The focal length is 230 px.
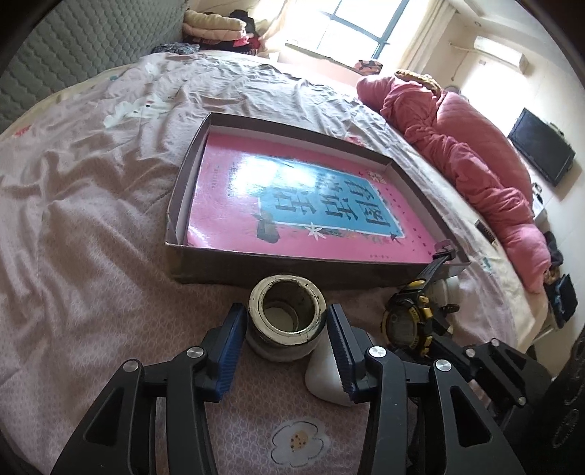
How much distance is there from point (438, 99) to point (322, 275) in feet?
3.949

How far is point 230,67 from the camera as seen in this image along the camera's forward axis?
56.1 centimetres

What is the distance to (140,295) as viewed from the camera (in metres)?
0.109

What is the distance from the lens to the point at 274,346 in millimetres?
109

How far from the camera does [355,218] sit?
0.227 meters

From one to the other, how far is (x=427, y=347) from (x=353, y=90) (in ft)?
4.830

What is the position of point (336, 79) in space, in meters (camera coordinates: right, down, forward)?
(0.605, -2.165, 2.199)

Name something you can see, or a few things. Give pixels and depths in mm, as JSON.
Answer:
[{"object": "metal pipe fitting", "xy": [286, 321], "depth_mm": 131}]

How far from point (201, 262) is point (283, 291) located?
0.049 m

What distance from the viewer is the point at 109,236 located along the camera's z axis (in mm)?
117

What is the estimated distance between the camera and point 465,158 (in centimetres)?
55.9

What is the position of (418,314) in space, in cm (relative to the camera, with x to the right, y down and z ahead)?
(8.0, 4.0, 12.0)

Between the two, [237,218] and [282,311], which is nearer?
[282,311]

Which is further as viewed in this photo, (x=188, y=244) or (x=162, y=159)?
(x=162, y=159)

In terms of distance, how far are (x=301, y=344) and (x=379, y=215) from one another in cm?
19.8

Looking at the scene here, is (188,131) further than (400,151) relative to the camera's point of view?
No

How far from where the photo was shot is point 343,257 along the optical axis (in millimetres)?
184

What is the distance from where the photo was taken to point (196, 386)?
2.34 inches
